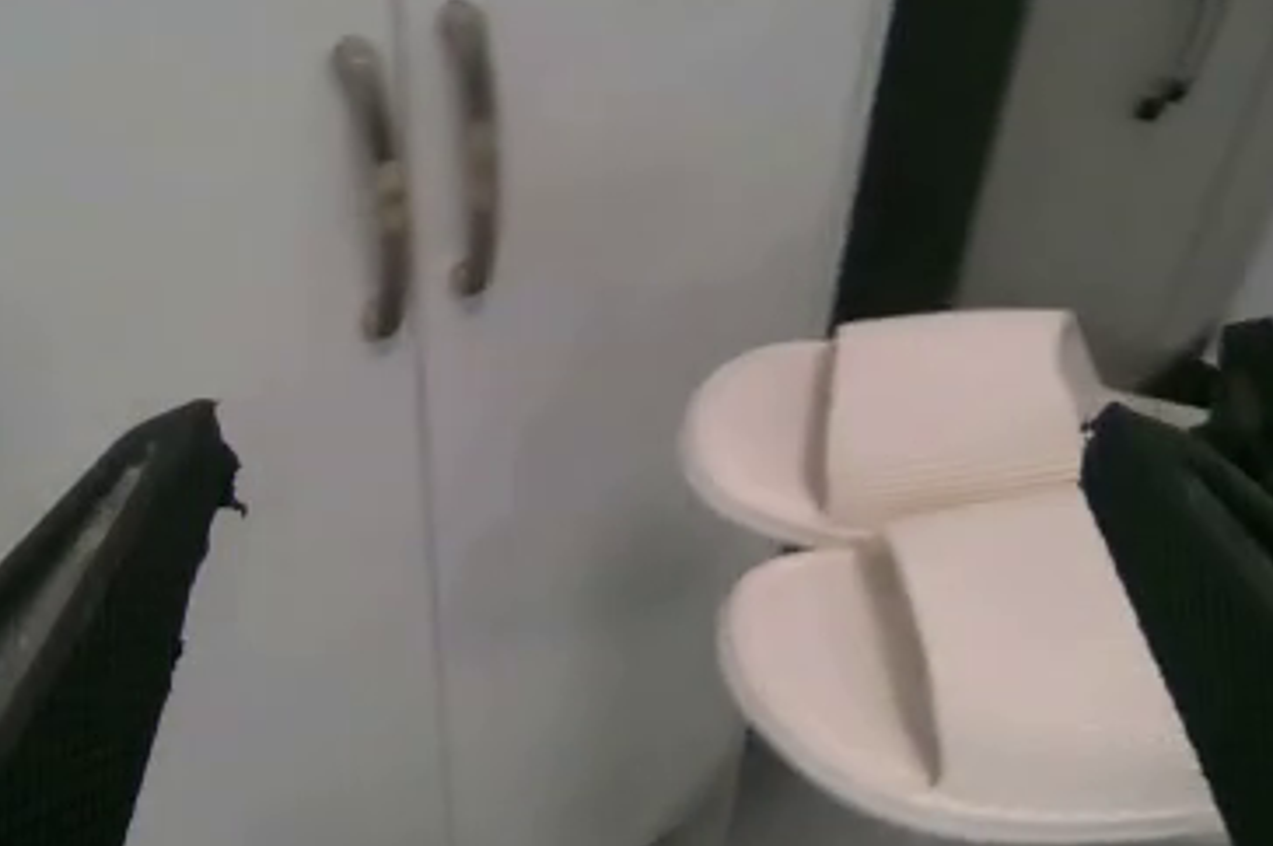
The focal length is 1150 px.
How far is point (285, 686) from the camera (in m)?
0.323
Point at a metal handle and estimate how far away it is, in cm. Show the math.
Position in the image: (459, 15)
Edge pixels: (464, 1), (480, 290)
Size in the image = √((480 − 464)² + (290 − 1)²) = 289 px
Real size ≈ 7.3 cm
Distance from the camera = focal length × real size / size in the image = 1150 × 7.3 / 289 = 29.0 cm
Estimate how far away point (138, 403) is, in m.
0.246
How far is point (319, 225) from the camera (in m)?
0.264
